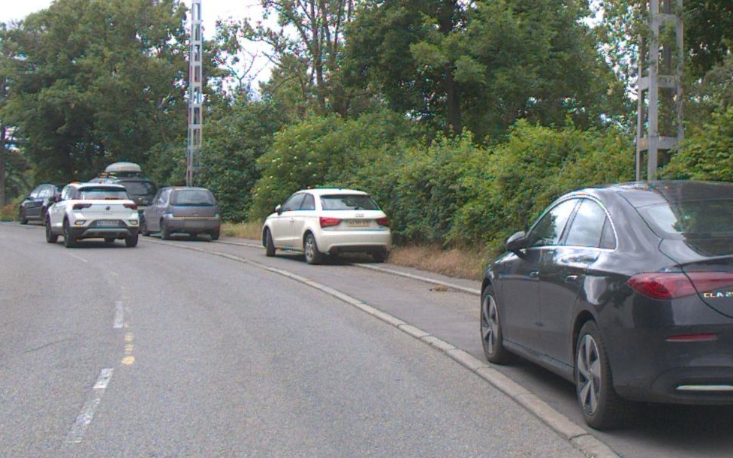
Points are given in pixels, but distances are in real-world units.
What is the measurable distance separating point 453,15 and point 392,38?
192cm

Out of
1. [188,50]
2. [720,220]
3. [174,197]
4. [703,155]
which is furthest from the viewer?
[188,50]

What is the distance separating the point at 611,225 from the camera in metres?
7.77

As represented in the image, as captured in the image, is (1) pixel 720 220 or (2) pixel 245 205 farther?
(2) pixel 245 205

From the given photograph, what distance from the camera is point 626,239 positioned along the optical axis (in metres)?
7.39

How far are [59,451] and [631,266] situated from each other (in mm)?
3508

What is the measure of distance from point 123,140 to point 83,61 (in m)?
2.97

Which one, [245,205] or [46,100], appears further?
[46,100]

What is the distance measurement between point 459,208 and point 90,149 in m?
29.5

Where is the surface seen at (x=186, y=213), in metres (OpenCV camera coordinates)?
(-4.99, -0.41, 33.76)

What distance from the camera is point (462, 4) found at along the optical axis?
101 ft

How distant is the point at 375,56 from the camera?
1162 inches

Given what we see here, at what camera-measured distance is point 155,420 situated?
8.09m

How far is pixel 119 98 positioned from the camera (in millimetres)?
41491

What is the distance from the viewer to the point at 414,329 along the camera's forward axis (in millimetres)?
12853

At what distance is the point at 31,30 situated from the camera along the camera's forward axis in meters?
47.3

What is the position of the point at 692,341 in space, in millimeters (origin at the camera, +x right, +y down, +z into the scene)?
(1798, 588, 6676)

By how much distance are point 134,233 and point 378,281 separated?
12001mm

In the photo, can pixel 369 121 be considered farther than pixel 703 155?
Yes

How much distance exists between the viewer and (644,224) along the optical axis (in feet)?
24.4

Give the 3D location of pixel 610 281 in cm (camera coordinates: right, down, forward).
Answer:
(148, 30, 735)

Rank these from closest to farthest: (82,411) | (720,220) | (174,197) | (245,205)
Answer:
(720,220), (82,411), (174,197), (245,205)

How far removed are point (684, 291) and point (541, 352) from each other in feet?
7.49
